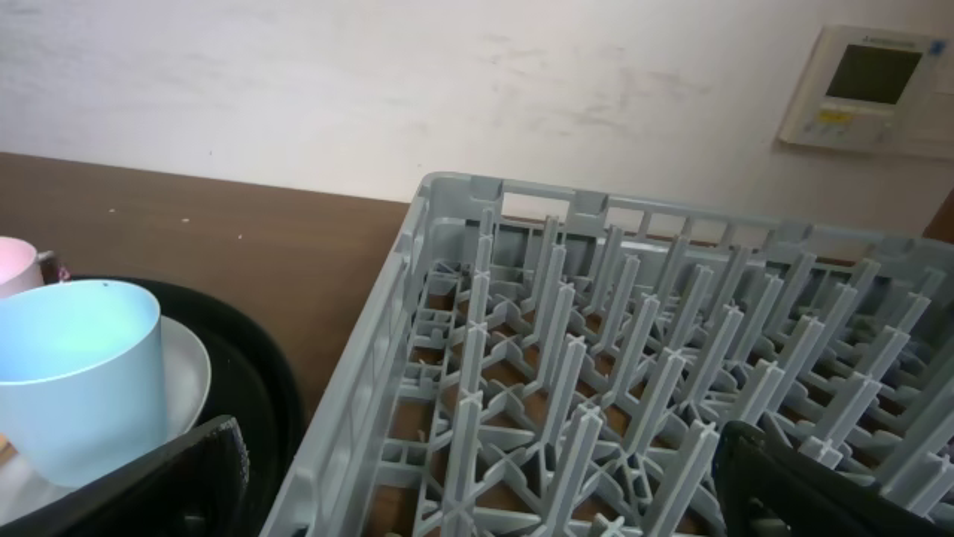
### left/right distance from the fingertips to the blue cup at x=75, y=375
Report lengths in centimeters. Round it.
left by 17 cm

### Forward distance along the approach axis, fingertips to the blue cup at x=75, y=375? Report lengths in centimeters. Round it.
around 9 cm

